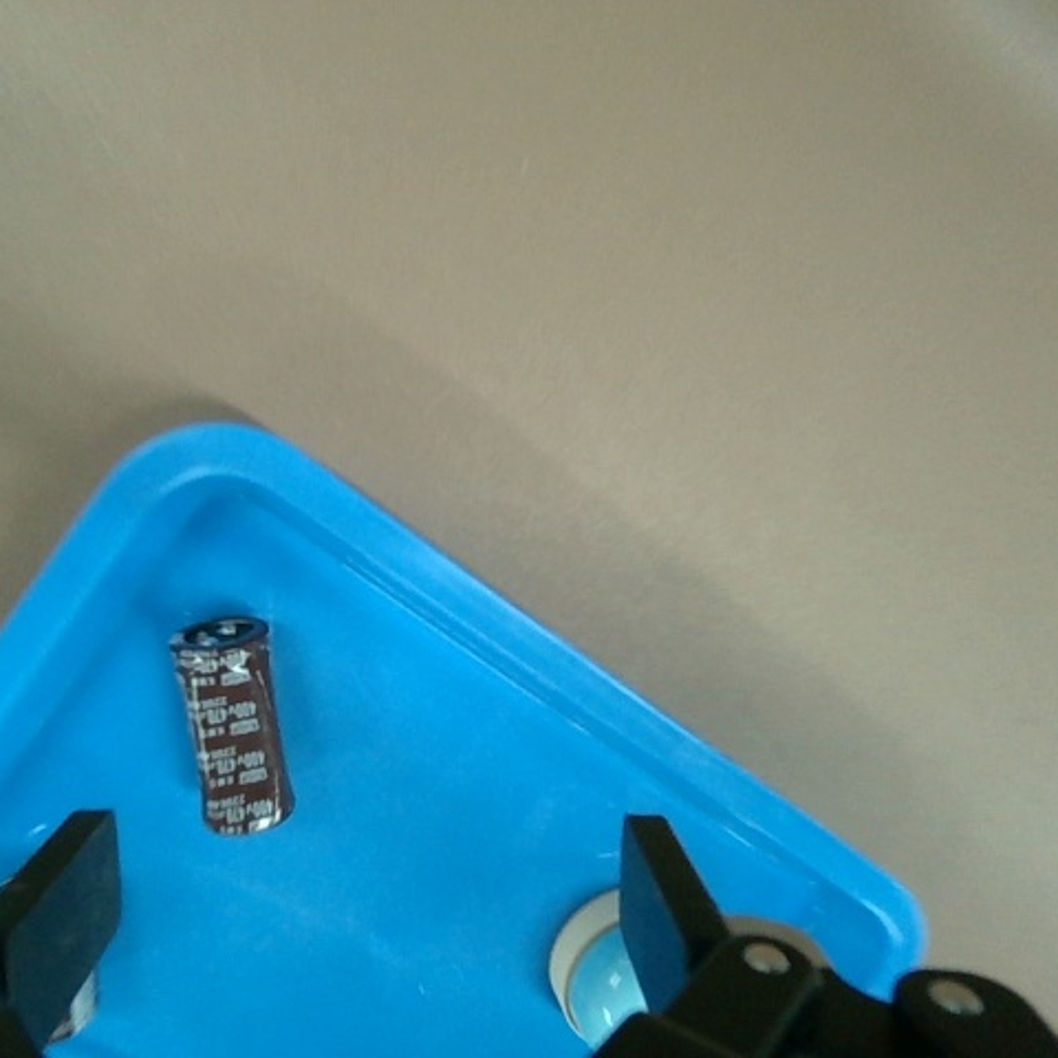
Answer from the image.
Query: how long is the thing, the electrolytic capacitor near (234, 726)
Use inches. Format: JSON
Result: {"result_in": 3}
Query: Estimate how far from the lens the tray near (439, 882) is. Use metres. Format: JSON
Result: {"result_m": 0.30}
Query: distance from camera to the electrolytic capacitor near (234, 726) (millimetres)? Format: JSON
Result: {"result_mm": 255}
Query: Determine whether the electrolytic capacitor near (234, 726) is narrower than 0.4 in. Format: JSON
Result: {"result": false}
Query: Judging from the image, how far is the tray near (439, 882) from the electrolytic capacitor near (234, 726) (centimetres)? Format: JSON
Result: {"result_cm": 10}
